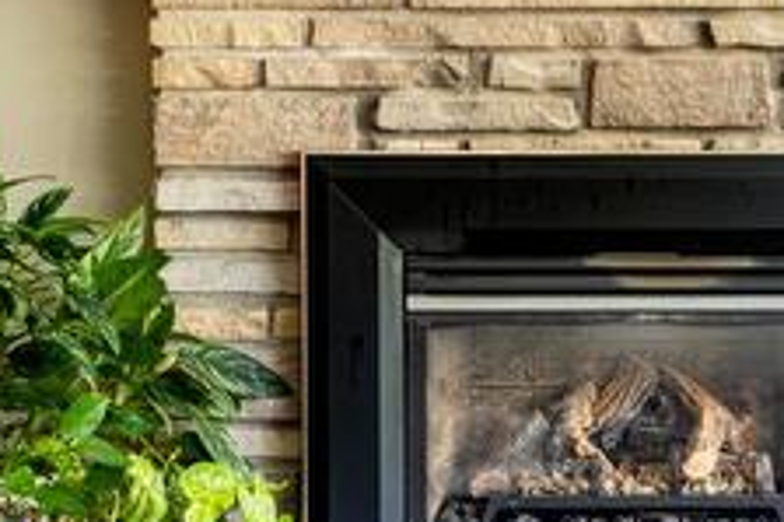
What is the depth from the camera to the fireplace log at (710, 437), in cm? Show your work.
Opposite edges: (680, 371), (694, 490)
Actual size across the line of sight ~ 18.7 cm
Apparent size = sqrt((694 - 680)**2 + (490 - 371)**2) = 120 px
Focal length ~ 2410 px
Depth = focal length * actual size / apparent size = 2410 * 18.7 / 120 = 375.6 cm
